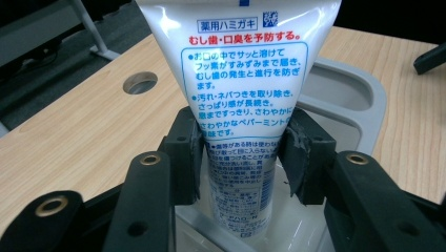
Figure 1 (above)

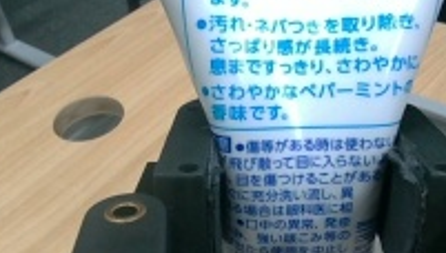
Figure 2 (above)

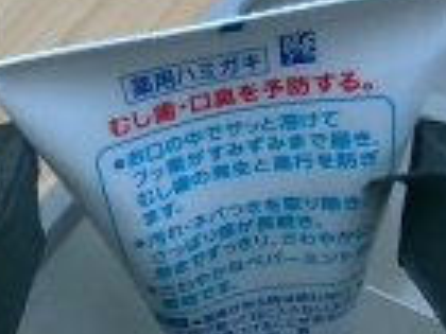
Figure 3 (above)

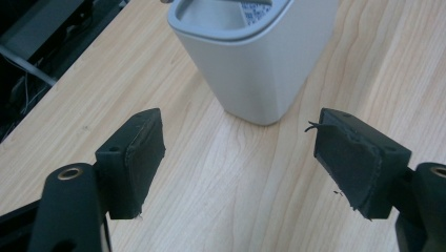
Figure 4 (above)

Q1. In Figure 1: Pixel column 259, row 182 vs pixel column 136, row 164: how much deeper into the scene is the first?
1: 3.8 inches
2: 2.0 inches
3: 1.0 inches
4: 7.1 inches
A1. 3: 1.0 inches

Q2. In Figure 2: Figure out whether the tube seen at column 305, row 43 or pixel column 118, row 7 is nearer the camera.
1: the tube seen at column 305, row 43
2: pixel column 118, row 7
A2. 1: the tube seen at column 305, row 43

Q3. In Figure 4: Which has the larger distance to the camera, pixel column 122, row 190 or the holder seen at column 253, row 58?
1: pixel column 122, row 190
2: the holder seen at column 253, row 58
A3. 2: the holder seen at column 253, row 58

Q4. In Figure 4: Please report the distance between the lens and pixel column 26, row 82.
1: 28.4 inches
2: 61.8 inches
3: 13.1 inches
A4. 2: 61.8 inches

